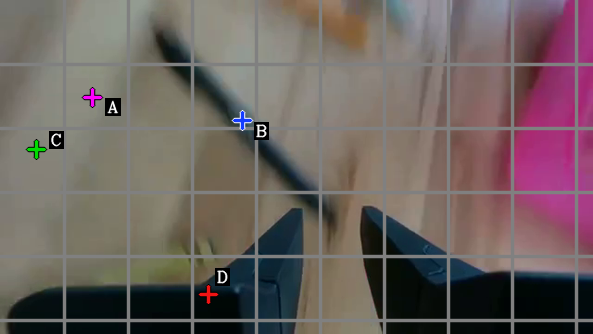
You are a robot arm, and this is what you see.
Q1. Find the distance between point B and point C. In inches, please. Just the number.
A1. 3.9

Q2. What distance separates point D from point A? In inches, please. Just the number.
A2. 6.2

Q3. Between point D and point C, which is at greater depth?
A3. point C

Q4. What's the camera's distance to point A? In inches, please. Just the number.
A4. 5.9

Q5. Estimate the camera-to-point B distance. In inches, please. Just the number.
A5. 6.4

